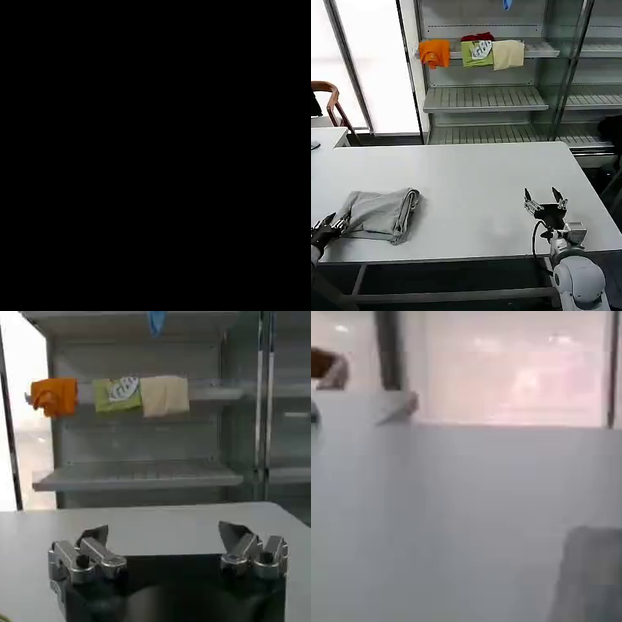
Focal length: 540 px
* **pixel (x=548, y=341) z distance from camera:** 1.7 metres
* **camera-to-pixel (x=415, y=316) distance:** 1.8 metres
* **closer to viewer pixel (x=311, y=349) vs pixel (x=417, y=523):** pixel (x=417, y=523)
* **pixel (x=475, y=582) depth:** 0.3 metres
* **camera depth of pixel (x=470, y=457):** 0.5 metres
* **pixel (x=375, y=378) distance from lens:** 1.9 metres
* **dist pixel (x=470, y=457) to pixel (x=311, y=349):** 1.3 metres
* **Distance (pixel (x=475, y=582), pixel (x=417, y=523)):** 0.1 metres
